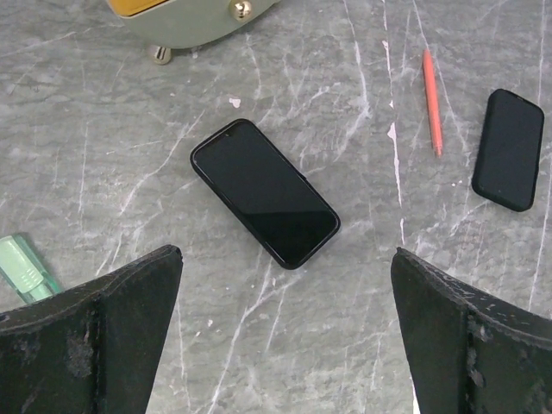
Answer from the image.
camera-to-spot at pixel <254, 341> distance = 0.334 meters
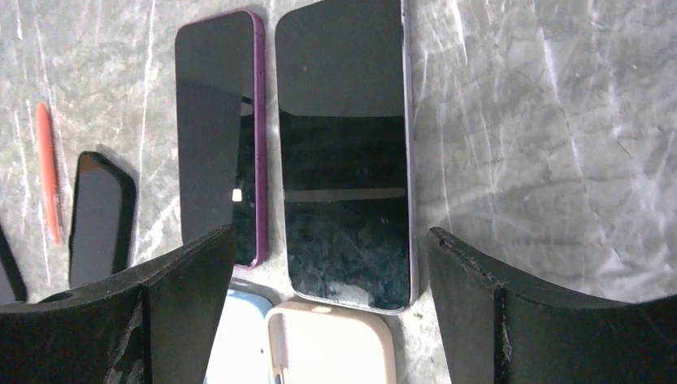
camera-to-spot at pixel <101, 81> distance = 0.295 meters
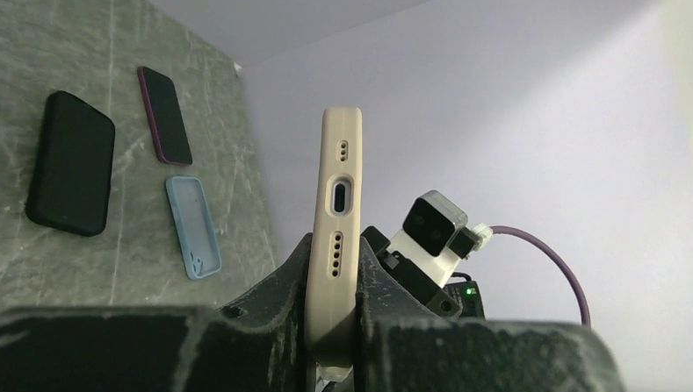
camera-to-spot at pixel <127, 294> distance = 0.436 meters
